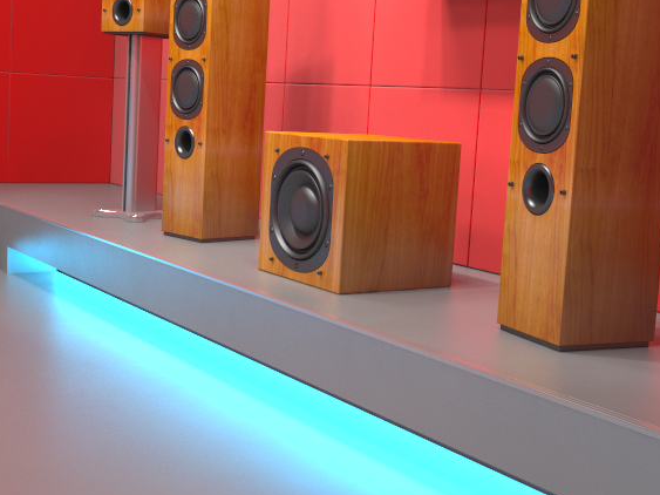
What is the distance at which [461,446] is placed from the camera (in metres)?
1.83

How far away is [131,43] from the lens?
11.6 feet

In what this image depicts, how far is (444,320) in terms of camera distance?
220cm

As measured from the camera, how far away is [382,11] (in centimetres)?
322

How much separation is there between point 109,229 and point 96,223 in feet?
0.48

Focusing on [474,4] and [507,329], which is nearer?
[507,329]

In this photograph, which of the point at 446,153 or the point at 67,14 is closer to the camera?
the point at 446,153

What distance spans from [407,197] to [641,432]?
1.08 meters

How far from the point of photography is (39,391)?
7.76 feet

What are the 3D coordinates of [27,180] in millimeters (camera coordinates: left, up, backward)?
(1389, 309, -4720)

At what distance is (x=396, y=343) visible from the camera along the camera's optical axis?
196cm

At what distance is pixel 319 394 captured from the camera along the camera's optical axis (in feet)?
8.16

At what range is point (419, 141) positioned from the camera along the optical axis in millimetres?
2505

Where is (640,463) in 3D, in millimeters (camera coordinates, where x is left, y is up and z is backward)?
(-447, -311, -1524)

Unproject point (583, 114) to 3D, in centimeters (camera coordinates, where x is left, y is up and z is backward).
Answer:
(-46, 24, -191)

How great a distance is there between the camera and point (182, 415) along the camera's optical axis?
2.26m

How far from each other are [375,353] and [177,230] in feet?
4.36

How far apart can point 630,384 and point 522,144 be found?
535mm

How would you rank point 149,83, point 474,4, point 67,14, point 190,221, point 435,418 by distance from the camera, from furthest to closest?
point 67,14
point 149,83
point 190,221
point 474,4
point 435,418

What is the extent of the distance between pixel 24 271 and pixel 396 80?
162 cm

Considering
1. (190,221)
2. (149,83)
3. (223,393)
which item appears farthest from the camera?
(149,83)

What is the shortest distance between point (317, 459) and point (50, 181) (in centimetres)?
311

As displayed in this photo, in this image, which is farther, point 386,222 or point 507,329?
point 386,222
